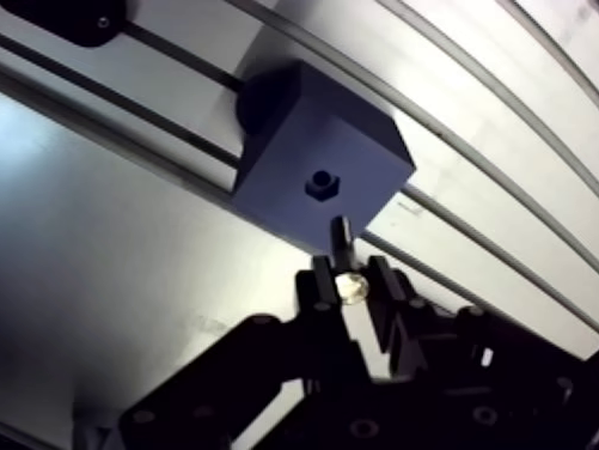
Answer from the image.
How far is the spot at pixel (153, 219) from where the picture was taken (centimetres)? 33.2 cm
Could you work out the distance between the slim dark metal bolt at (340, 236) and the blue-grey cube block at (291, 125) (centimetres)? 6.8 cm
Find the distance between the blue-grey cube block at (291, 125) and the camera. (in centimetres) 22.7 cm
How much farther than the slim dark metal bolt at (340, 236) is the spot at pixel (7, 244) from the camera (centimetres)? 15.4 cm
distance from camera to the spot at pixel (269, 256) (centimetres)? 35.2 cm
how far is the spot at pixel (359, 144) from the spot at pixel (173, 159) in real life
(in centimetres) 14.7 cm
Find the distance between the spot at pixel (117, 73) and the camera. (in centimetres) 27.8 cm
